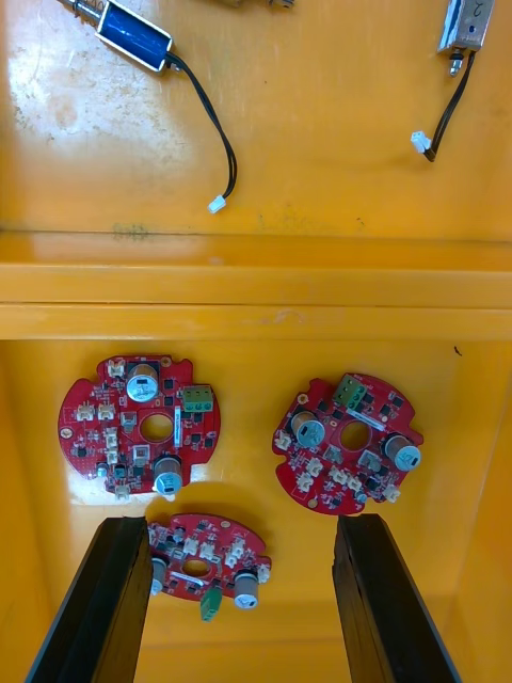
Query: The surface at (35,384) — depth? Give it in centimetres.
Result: 24.0
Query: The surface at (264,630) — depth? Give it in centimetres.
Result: 31.5
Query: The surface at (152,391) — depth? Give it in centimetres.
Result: 22.0
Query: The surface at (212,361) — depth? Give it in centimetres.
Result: 24.0
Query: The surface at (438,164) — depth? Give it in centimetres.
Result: 21.3
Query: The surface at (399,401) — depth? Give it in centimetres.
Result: 25.3
